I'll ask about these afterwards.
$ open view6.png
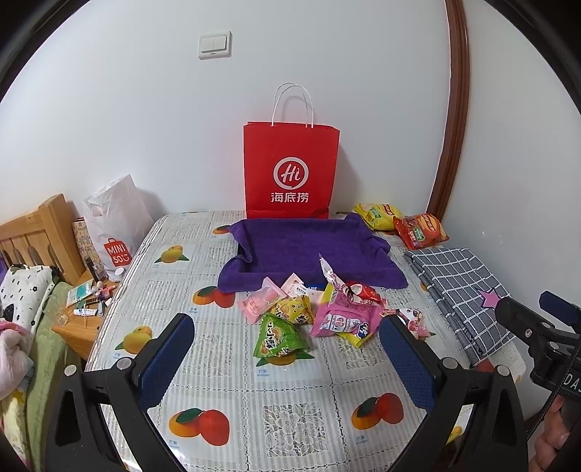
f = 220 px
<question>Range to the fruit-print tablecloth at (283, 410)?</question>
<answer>24.4 cm</answer>
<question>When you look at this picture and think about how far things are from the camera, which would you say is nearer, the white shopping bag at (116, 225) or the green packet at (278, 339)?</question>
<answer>the green packet</answer>
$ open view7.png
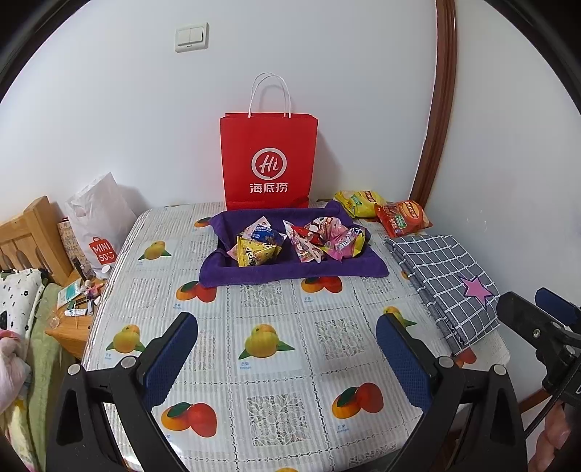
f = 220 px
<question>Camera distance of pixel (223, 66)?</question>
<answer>41.3 cm</answer>
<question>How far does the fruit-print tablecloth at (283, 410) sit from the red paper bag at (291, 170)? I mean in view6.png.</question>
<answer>49.3 cm</answer>
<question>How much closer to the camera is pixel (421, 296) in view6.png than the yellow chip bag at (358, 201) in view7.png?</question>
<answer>20.2 cm</answer>
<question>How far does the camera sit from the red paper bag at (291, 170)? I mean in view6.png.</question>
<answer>51.8 cm</answer>
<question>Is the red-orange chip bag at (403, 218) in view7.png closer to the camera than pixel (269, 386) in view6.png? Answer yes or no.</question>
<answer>no</answer>
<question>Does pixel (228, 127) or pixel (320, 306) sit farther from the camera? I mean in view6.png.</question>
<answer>pixel (228, 127)</answer>
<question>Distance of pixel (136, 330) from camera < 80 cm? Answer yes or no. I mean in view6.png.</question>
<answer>yes</answer>
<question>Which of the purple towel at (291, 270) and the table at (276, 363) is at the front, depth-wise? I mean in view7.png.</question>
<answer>the table</answer>
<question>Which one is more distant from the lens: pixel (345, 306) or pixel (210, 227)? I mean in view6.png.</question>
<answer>pixel (210, 227)</answer>
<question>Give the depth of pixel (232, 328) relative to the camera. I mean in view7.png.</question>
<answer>35.3 cm</answer>
